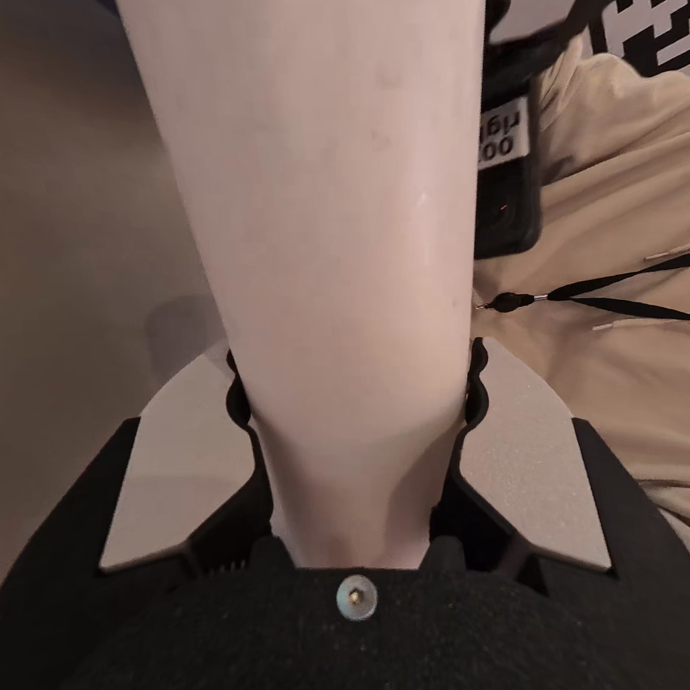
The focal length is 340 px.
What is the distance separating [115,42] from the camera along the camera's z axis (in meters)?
0.251

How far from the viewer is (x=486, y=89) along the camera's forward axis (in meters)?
0.167

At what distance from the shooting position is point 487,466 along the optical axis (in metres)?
0.070

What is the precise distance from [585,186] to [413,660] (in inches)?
20.74

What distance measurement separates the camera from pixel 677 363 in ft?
1.174

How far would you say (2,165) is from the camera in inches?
7.73

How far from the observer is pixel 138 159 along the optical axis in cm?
24.6

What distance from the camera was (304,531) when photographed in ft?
0.358

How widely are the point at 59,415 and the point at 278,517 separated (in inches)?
5.72

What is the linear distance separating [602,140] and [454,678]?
0.540 meters

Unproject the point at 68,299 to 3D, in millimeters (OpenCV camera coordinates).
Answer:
(-156, -25, 204)

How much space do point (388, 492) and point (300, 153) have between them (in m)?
0.084

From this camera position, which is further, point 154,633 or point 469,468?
point 469,468

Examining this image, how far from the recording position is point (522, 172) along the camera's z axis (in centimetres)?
17.7

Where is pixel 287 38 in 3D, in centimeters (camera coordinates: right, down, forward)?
(-0.8, -4.3, 5.2)

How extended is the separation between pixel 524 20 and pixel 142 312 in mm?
237

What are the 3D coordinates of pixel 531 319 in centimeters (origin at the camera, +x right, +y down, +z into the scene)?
(26.0, -3.3, 45.8)

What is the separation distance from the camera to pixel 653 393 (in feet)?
1.203

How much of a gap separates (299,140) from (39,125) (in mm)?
245
